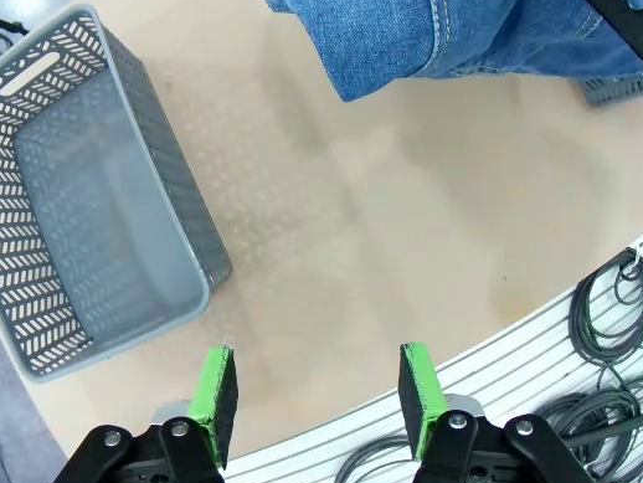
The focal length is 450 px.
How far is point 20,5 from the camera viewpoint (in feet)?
4.355

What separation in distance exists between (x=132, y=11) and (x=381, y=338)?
472 mm

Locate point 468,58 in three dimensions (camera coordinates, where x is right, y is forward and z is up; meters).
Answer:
(0.084, 0.230, 0.102)

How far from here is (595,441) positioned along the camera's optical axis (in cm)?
56.2

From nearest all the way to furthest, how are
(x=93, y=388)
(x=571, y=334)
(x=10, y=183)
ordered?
1. (x=10, y=183)
2. (x=93, y=388)
3. (x=571, y=334)

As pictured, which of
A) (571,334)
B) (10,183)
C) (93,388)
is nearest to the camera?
(10,183)

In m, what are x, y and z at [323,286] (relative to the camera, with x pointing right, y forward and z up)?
(0.002, 0.465, -0.046)

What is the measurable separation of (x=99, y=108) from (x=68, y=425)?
40.5 centimetres

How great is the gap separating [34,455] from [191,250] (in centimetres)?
182.9

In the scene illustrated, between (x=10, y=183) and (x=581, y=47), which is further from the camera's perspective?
(x=10, y=183)

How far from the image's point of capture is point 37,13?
1329mm

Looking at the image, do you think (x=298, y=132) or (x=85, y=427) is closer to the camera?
(x=298, y=132)

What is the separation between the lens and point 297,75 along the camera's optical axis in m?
0.450

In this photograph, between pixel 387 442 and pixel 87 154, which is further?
pixel 387 442

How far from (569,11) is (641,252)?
55.1cm

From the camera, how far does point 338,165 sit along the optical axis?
1.495 feet

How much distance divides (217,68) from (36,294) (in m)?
0.318

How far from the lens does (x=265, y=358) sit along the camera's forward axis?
1.552 feet

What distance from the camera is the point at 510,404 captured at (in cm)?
61.4

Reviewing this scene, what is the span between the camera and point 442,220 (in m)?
0.456

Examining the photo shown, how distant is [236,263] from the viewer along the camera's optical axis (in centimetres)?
46.7

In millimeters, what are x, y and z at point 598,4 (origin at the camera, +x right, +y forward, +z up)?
(112, 137, 93)

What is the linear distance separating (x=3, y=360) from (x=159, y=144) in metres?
1.639
